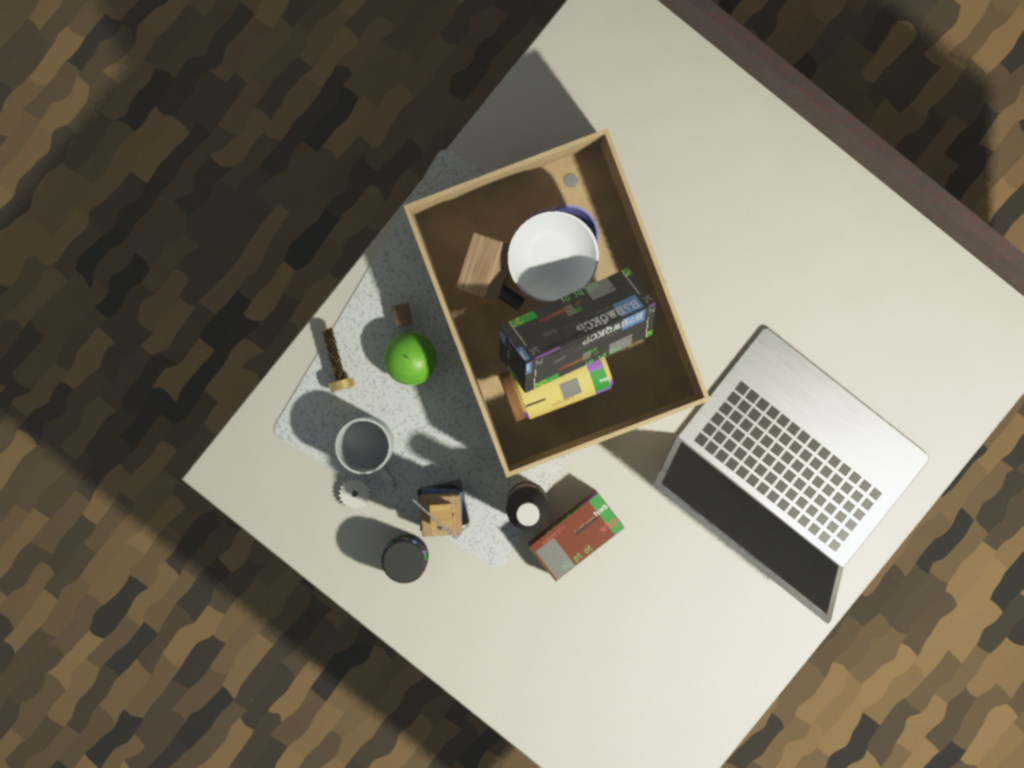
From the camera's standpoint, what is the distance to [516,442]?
3.205 metres

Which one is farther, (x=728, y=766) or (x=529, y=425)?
(x=728, y=766)

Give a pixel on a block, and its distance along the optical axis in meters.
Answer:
[455, 514], 3.036 meters

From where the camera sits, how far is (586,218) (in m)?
3.119

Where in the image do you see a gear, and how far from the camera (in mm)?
(350, 497), 3196 mm

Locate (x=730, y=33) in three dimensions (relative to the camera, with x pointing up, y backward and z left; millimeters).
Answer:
(482, -3033, -300)

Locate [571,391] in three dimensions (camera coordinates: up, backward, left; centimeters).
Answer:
(-1.0, -304.6, -8.2)

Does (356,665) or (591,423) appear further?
(356,665)

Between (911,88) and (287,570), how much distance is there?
1.367 meters

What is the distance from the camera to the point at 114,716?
384.2 cm

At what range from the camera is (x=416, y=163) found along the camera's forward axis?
382.1 centimetres

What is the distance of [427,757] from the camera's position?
12.609 feet

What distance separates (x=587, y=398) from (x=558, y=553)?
234 mm

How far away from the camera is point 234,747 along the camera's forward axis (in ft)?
12.608

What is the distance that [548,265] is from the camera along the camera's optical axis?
3084 millimetres

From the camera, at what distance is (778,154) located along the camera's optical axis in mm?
3201

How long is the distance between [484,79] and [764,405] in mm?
932

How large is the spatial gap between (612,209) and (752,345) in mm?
283
